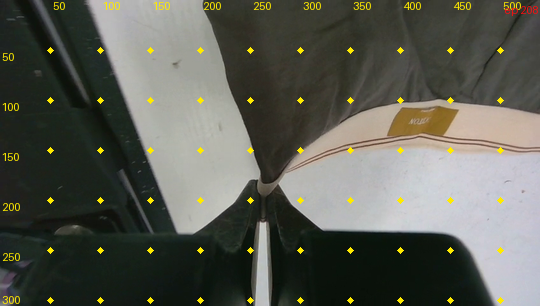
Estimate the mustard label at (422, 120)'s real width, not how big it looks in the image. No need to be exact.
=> 2 centimeters
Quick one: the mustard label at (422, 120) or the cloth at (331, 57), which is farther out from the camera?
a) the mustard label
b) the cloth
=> a)
